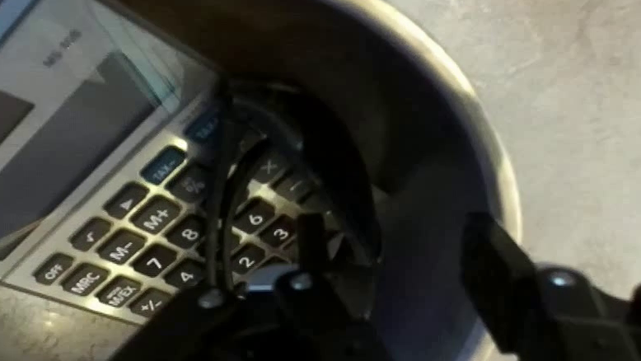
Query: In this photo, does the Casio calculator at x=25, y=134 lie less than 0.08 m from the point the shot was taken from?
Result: no
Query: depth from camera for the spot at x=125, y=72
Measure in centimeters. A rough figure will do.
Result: 15 cm
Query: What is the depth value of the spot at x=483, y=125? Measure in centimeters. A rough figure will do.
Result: 16 cm
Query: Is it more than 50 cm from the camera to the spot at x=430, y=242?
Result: no
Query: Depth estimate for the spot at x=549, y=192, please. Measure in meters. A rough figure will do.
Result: 0.27 m
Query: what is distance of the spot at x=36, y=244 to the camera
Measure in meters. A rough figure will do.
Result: 0.18 m
